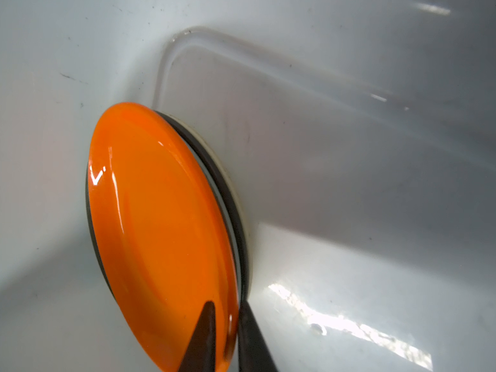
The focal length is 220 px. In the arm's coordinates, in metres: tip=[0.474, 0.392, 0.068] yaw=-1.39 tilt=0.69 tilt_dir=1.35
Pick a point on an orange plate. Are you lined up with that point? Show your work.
Orange plate: pixel (163, 242)
Spot straight below the gripper: (262, 268)
Error right in the picture: about -0.057 m
Error up in the picture: about 0.008 m
Picture right, in the arm's axes = (cos(yaw), sin(yaw)) = (cos(-1.39), sin(-1.39)) = (0.180, -0.984)
Picture up, in the arm's axes = (-sin(yaw), cos(yaw)) = (0.984, 0.180)
Move = error right * picture right + error up * picture up = -0.057 * (0.180, -0.984) + 0.008 * (0.984, 0.180) = (-0.002, 0.058) m
Target = tip + move = (0.474, 0.392) + (-0.002, 0.058) = (0.472, 0.450) m
Distance to move = sqrt((-0.002)^2 + 0.058^2) = 0.058 m
Lined up (within 0.02 m)? 0.058 >= 0.02, so no
